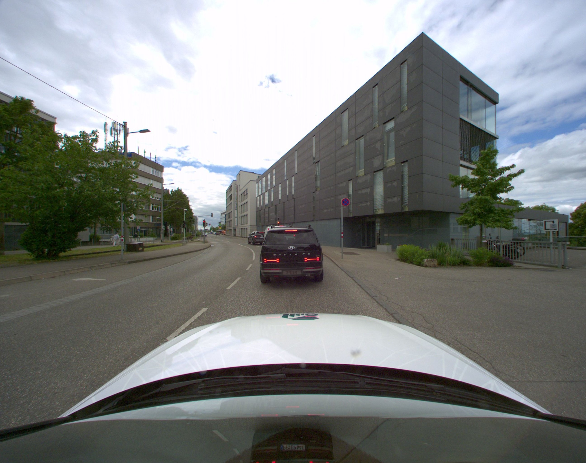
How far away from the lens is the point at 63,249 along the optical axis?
11.3m

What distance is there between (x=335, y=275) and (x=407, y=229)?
41.6ft

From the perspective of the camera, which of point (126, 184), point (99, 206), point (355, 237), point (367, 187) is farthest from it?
point (355, 237)

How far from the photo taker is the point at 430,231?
52.4 feet

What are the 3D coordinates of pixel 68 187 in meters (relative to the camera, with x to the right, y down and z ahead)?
(-12.59, -2.35, 12.08)

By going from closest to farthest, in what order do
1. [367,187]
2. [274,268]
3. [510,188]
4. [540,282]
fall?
[274,268] → [540,282] → [510,188] → [367,187]

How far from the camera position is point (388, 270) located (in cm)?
798

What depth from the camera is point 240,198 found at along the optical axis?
225 ft

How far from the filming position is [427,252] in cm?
1088

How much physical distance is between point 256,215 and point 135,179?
36553 millimetres

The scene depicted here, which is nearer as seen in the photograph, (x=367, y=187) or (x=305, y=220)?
(x=367, y=187)

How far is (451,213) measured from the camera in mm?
14939

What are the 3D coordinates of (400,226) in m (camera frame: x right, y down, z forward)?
(8.48, -0.27, 17.96)

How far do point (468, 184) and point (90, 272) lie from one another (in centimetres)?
1686

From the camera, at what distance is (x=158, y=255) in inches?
563

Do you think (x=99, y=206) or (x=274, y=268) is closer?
(x=274, y=268)

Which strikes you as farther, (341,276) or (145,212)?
(145,212)

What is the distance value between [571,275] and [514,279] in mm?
3129

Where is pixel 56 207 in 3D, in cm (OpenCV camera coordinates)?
(-1061, -100, 968)

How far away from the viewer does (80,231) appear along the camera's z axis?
1208cm

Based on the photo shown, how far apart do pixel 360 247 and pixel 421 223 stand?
5339 millimetres

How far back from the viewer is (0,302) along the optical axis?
5112 millimetres

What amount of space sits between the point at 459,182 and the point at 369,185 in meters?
6.89
